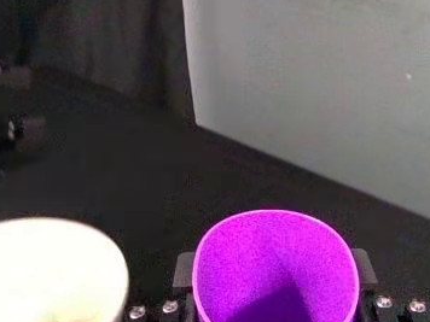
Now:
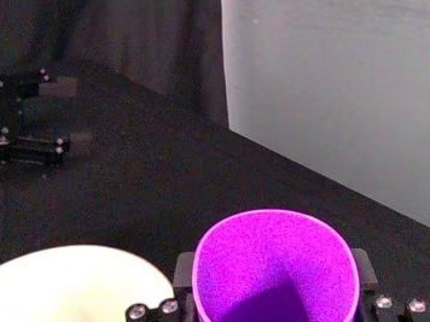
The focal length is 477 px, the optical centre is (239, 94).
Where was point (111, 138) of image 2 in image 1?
[74, 134]
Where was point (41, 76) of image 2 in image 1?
out of view
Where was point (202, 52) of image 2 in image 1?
[166, 53]
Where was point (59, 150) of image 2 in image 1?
[11, 135]
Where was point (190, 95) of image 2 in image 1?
[156, 97]
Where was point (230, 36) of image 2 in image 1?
[194, 38]
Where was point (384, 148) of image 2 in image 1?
[349, 138]
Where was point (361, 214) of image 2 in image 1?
[323, 190]
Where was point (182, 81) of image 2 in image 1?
[148, 83]
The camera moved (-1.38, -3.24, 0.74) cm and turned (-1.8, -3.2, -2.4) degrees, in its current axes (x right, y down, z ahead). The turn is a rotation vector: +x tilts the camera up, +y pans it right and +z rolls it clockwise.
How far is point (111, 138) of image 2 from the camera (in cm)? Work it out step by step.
Match in image 1: (74, 134)
Lens distortion: small
Without the rotation = (74, 134) rotated by (1.8, 3.2, 2.4) degrees = (102, 112)
Disparity in y = 112 - 138 = -26 px
Pixels from centre = 112 - 94 = 18 px
Depth = (focal length * move down - pixels from centre * move ahead) / disparity = (477 * (-3.24) - 18 * 0.74) / (-26) = (-1545.48 - 13.32) / (-26) = -1558.8 / (-26) = 60.0 cm
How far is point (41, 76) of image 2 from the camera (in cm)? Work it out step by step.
Match in image 1: out of view, so can't triangulate
Depth: about 44.3 cm
